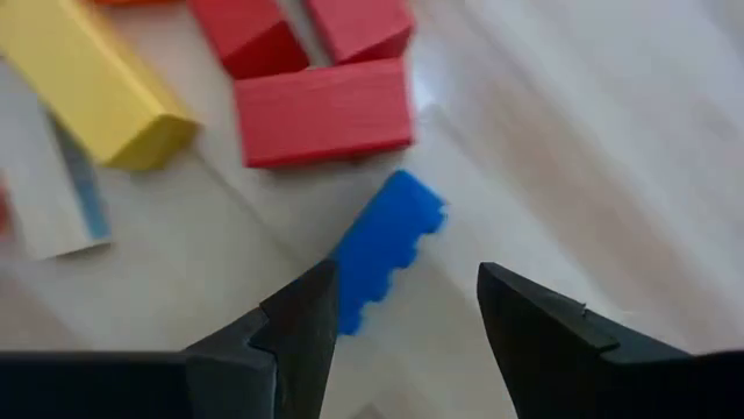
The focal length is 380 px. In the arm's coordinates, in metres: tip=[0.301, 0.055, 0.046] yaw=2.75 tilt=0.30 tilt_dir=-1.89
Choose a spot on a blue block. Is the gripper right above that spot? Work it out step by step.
Blue block: at (390, 262)
Where the gripper would land: (410, 262)
Gap right in the picture ≈ -0.007 m
Gap up in the picture ≈ -0.001 m
Picture right, in the arm's axes = (cos(yaw), sin(yaw)) = (cos(2.75), sin(2.75)) = (-0.924, 0.382)
Picture up, in the arm's axes = (-sin(yaw), cos(yaw)) = (-0.382, -0.924)
Move = gap right * picture right + gap up * picture up = -0.007 * (-0.924, 0.382) + (-0.001) * (-0.382, -0.924) = (0.007, -0.002) m
New position = tip + move = (0.301, 0.055) + (0.007, -0.002) = (0.308, 0.053) m
Length of the move = sqrt(0.007^2 + (-0.002)^2) = 0.007 m
Lined up (within 0.02 m)? 0.007 < 0.02, so yes
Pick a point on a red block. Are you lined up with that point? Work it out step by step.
Red block: at (323, 113)
Where the gripper would land: (410, 262)
Gap right in the picture ≈ -0.030 m
Gap up in the picture ≈ 0.051 m
Picture right, in the arm's axes = (cos(yaw), sin(yaw)) = (cos(2.75), sin(2.75)) = (-0.924, 0.382)
Picture up, in the arm's axes = (-sin(yaw), cos(yaw)) = (-0.382, -0.924)
Move = gap right * picture right + gap up * picture up = -0.030 * (-0.924, 0.382) + 0.051 * (-0.382, -0.924) = (0.008, -0.059) m
New position = tip + move = (0.301, 0.055) + (0.008, -0.059) = (0.309, -0.004) m
Length of the move = sqrt(0.008^2 + (-0.059)^2) = 0.060 m
Lined up (within 0.02 m)? 0.060 >= 0.02, so no
